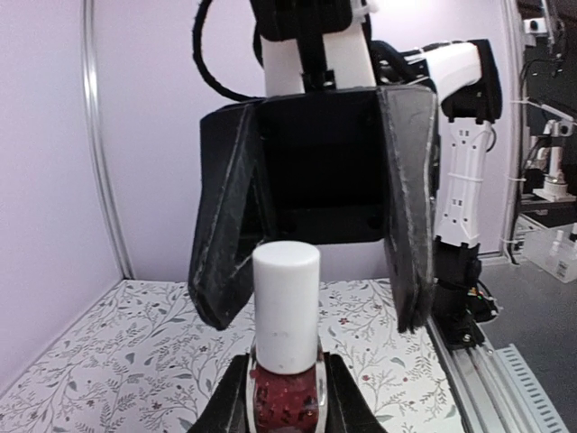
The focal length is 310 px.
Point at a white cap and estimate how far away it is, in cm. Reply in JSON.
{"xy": [285, 266], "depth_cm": 6.2}
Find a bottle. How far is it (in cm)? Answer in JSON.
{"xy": [287, 401], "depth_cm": 6.5}
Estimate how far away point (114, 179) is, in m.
0.720
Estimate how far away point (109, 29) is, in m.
0.607
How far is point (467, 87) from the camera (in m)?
0.364
